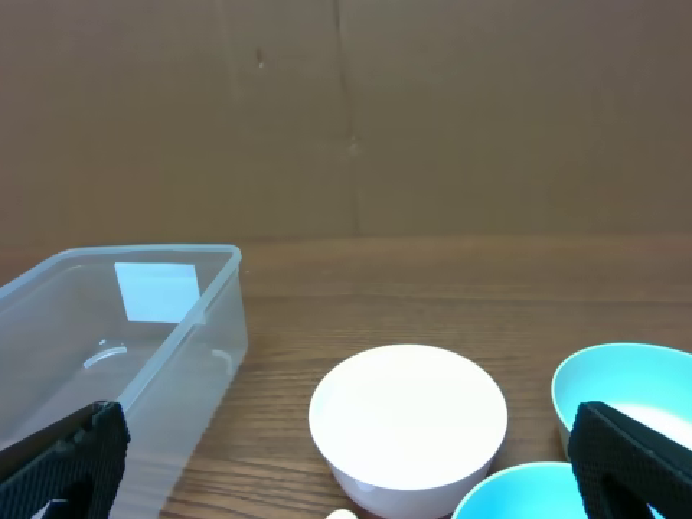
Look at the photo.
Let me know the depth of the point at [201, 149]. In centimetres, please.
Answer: 62.0 cm.
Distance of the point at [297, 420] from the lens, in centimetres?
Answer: 34.8 cm.
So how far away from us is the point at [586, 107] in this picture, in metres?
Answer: Maybe 0.527 m.
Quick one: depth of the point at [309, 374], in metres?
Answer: 0.395 m from the camera.
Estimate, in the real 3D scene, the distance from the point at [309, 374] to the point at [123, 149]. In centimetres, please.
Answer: Close to 44.2 cm.
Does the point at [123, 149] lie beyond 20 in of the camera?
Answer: Yes
